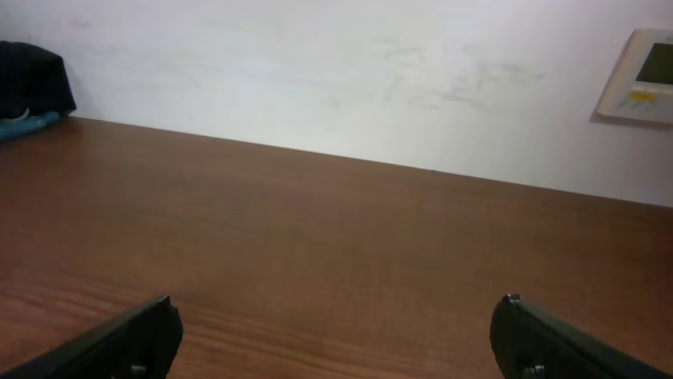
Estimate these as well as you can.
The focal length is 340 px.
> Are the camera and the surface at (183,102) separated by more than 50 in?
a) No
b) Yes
a
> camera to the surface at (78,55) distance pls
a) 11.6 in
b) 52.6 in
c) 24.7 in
c
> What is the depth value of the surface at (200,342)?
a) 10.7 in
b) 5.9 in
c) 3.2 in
a
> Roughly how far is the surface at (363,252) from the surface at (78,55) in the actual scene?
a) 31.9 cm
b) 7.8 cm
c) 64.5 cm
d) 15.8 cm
c
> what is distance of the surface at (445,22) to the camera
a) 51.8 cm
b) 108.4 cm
a
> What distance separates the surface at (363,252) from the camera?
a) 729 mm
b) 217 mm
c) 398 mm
c
